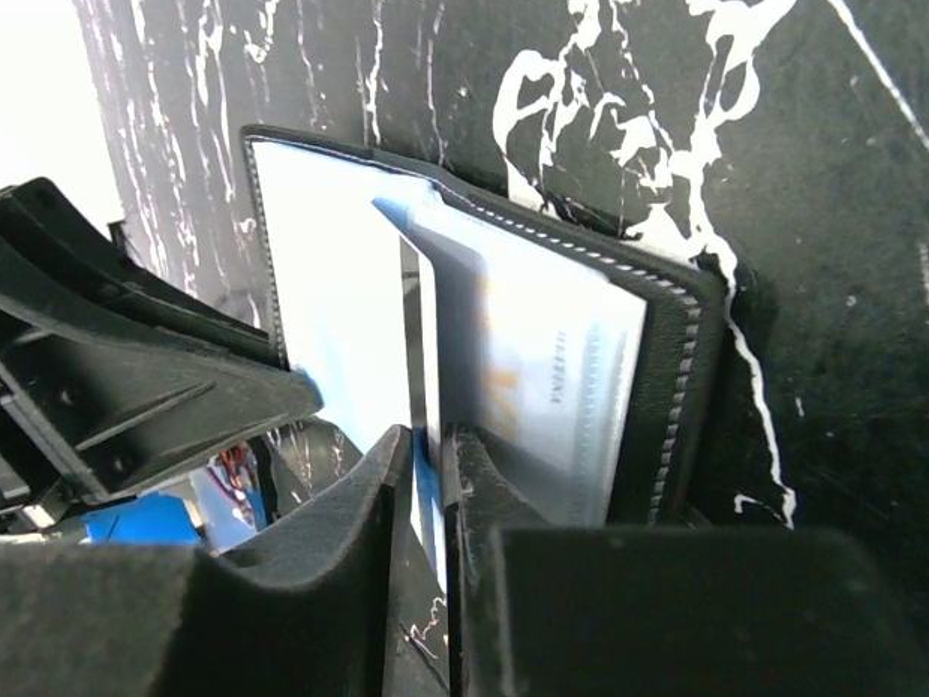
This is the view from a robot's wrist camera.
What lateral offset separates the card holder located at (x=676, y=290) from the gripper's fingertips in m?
0.040 right
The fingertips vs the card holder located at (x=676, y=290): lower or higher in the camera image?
lower
